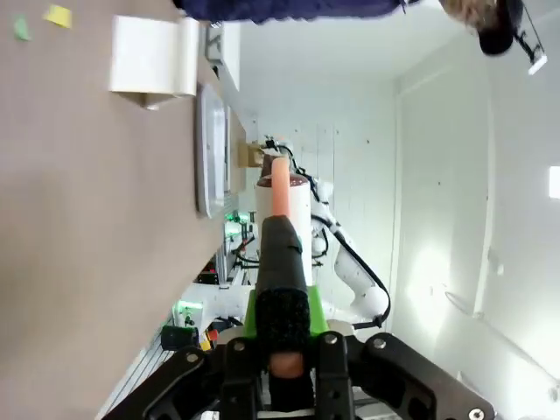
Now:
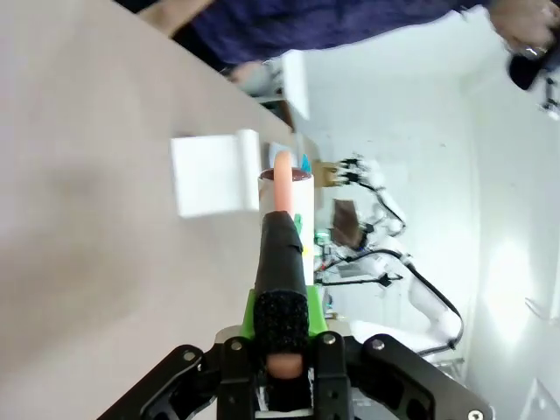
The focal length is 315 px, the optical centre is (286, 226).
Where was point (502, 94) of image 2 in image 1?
[434, 94]
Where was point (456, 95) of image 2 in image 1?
[387, 94]
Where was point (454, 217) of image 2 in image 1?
[374, 211]
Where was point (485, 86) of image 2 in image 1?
[417, 86]
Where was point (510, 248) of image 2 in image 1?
[430, 241]
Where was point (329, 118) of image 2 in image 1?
[258, 105]
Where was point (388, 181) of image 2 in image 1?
[311, 171]
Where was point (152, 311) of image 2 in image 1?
[61, 173]
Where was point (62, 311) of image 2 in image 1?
out of view
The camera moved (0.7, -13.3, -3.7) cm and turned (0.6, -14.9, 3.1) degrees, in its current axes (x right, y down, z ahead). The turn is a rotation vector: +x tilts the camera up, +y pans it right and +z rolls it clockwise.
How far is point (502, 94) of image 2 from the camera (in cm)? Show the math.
Match in image 1: (434, 94)
Lens distortion: too large to triangulate
Depth by eye ≈ 236.4 cm
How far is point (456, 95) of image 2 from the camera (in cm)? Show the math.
Match in image 1: (387, 94)
Lens distortion: too large to triangulate
Depth by eye ≈ 340.3 cm
